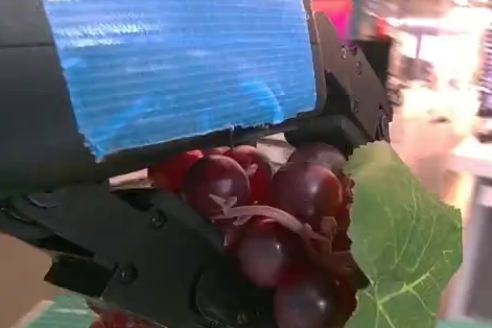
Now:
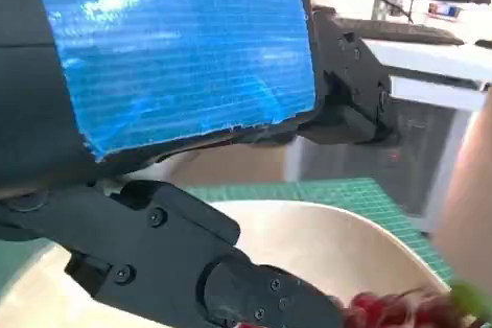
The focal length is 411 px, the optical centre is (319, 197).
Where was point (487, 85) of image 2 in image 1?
out of view
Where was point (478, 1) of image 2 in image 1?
out of view
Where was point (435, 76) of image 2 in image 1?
out of view
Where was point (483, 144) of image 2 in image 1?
out of view
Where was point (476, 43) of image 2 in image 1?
out of view
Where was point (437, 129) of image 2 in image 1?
out of view
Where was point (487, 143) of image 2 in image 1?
out of view
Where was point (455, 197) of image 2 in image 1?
out of view
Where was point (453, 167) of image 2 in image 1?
out of view
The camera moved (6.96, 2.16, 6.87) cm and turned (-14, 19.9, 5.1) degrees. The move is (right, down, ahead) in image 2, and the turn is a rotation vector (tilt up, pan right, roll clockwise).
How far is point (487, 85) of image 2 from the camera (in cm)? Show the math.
Same point in image 1: out of view, so can't triangulate
Estimated depth ≈ 109.3 cm
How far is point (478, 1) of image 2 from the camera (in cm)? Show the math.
Same point in image 1: out of view, so can't triangulate
Estimated depth ≈ 113.7 cm
